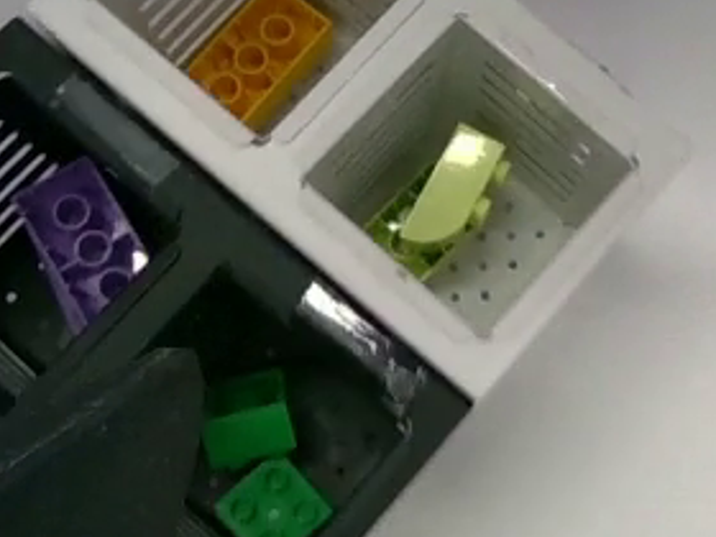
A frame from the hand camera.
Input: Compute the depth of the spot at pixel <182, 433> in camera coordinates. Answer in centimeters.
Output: Close to 14.8 centimeters.
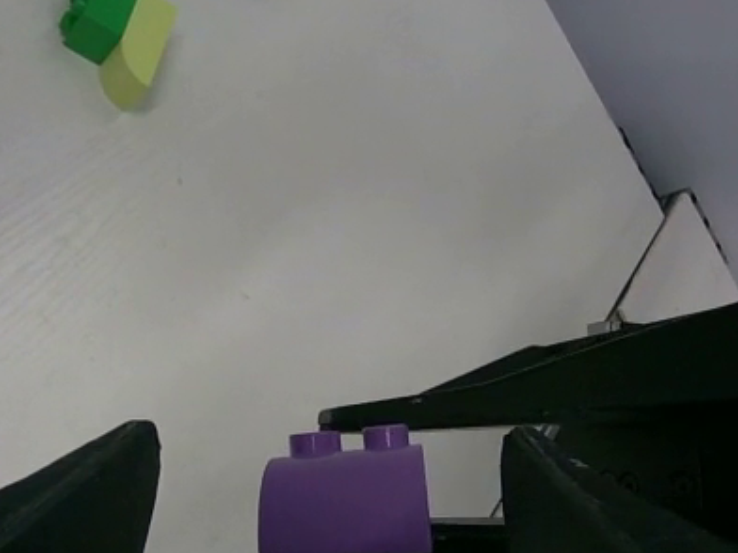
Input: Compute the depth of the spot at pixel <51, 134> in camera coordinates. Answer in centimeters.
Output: Close to 34.8 centimeters.
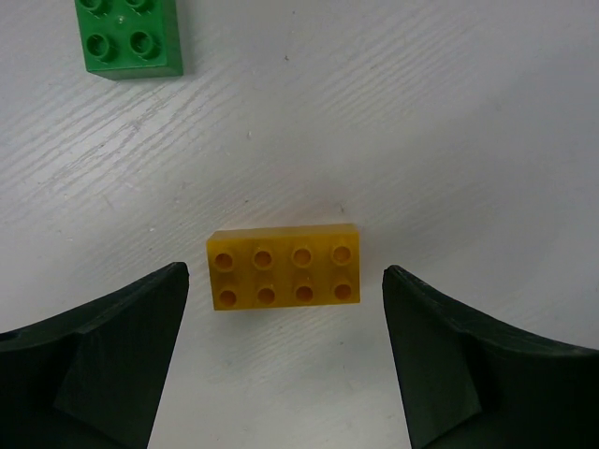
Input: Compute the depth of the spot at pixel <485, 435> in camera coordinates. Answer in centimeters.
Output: Close to 7.1 centimeters.
